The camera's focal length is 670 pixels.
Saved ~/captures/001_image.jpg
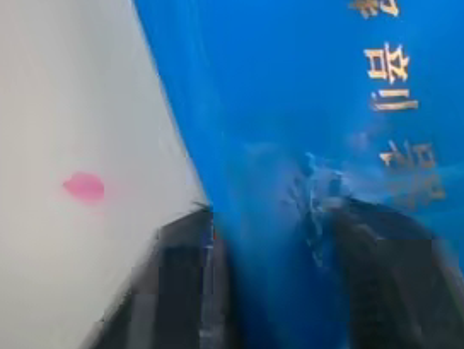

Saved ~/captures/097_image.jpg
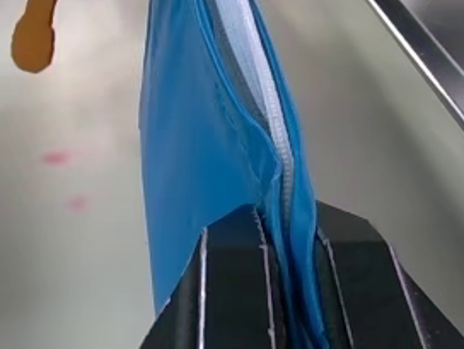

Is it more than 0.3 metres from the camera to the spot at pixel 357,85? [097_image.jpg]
no
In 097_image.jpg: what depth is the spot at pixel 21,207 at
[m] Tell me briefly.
Approximately 0.223 metres.
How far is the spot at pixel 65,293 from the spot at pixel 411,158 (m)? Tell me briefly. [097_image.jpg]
My estimate is 0.115 metres.
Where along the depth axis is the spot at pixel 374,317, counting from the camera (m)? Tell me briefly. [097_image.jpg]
0.067 metres.
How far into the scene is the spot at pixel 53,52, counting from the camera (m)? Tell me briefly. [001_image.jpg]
Somewhere near 0.110 metres.
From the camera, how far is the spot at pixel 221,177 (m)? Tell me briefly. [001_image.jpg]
0.098 metres or so.
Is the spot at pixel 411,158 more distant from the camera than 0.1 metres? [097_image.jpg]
yes
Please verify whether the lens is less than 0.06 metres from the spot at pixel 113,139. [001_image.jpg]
no
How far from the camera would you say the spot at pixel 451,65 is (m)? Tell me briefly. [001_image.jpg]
It's 0.119 metres away.
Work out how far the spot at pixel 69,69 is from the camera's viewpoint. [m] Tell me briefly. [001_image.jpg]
I'd estimate 0.109 metres.
